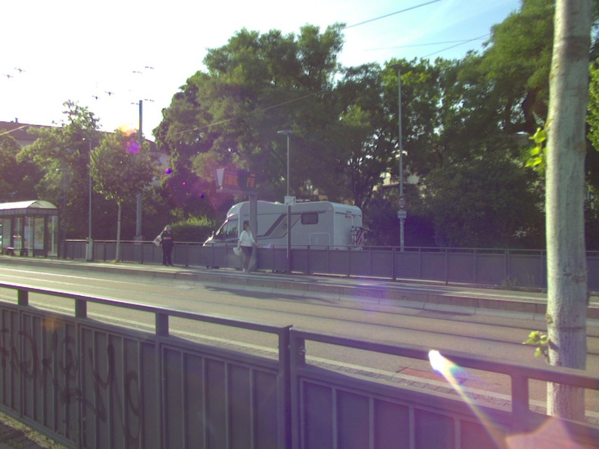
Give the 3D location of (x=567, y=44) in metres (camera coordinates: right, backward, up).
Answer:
(0.86, -1.72, 0.57)

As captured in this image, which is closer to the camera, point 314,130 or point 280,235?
point 280,235

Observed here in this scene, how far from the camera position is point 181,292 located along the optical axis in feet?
43.2

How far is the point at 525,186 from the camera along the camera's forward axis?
2102 cm

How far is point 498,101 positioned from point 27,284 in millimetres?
17978

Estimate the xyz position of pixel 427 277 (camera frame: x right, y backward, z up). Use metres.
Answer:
(3.35, -13.65, -1.38)

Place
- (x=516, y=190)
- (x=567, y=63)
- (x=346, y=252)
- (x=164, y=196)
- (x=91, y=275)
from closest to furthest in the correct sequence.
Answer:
(x=567, y=63) < (x=346, y=252) < (x=91, y=275) < (x=516, y=190) < (x=164, y=196)

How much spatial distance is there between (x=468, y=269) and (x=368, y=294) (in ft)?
10.4

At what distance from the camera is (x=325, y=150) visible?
24.1 meters

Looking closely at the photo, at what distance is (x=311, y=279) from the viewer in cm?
1409

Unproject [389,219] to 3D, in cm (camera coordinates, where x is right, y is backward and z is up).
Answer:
(426, -2443, 26)

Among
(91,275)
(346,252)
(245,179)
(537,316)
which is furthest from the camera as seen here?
(91,275)

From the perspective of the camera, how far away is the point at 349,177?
5217 cm

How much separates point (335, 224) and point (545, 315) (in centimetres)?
836

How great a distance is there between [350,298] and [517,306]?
3.44 meters

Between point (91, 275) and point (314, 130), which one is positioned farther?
point (314, 130)

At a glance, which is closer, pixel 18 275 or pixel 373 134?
pixel 18 275

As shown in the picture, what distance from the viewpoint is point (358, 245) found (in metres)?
17.2

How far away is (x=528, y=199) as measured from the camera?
23540 millimetres

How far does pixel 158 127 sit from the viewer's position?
138 feet

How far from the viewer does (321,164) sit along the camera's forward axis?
27.2m

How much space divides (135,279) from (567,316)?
12.3 meters

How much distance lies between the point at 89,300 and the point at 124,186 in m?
9.31
